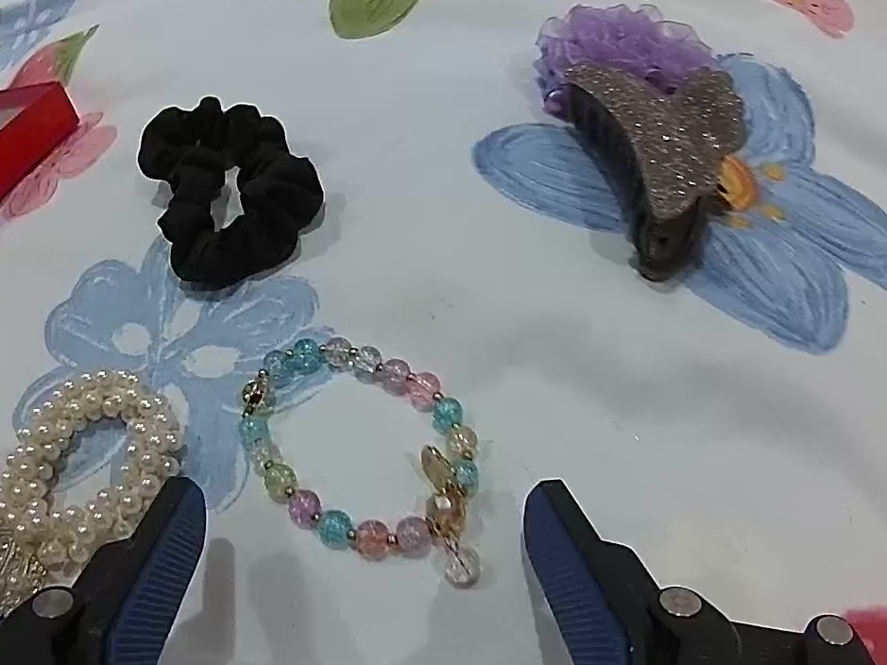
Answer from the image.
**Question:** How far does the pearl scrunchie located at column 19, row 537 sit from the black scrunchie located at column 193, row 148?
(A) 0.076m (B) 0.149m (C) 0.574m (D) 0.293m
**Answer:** B

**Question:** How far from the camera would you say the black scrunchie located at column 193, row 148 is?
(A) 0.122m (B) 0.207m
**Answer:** B

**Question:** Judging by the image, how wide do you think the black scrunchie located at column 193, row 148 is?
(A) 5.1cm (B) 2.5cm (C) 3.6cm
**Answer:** A

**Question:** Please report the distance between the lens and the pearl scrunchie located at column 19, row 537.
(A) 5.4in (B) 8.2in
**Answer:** A

